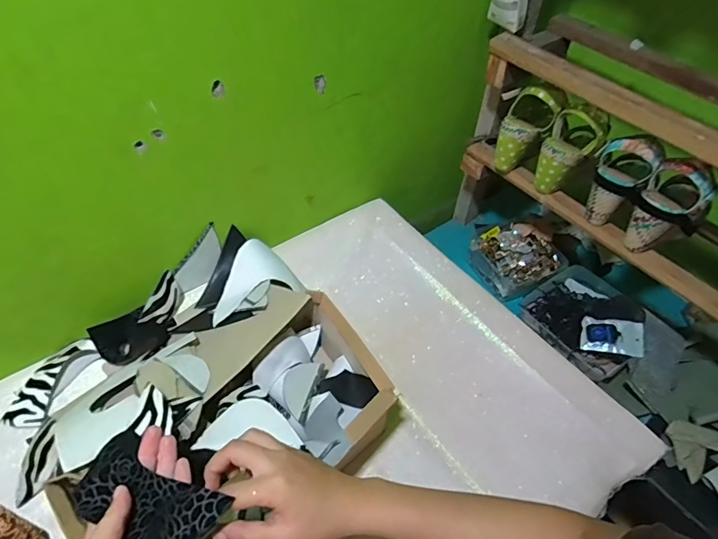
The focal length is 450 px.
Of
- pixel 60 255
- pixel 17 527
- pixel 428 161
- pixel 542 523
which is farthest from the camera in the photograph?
pixel 428 161

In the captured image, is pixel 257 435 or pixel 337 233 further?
pixel 337 233

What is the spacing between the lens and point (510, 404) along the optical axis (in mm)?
628

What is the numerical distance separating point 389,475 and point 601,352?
1.425ft

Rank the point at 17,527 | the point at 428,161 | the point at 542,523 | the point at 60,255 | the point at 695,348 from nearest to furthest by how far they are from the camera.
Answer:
the point at 542,523, the point at 17,527, the point at 60,255, the point at 695,348, the point at 428,161

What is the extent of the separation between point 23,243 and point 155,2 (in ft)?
1.008

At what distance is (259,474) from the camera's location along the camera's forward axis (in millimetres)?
363

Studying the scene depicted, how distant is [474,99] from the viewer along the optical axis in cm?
90.7

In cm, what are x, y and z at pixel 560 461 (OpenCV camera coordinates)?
(26.3, 24.9, 57.9)

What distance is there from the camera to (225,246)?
726 millimetres

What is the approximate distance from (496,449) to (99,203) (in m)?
0.596

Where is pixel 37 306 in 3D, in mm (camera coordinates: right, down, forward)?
(-412, 47, 605)

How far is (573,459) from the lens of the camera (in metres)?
0.579

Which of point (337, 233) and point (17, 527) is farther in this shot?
point (337, 233)

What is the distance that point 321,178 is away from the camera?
2.557ft

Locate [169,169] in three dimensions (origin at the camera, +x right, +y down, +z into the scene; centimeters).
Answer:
(-23.9, -12.7, 58.9)

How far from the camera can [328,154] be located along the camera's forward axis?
0.761 meters

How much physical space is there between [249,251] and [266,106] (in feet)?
0.742

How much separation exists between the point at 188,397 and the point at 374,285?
33.8 cm

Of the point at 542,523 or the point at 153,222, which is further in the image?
the point at 153,222

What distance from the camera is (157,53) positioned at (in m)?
0.495

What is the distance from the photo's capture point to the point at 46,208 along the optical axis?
0.532 m

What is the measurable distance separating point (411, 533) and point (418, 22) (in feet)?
2.258
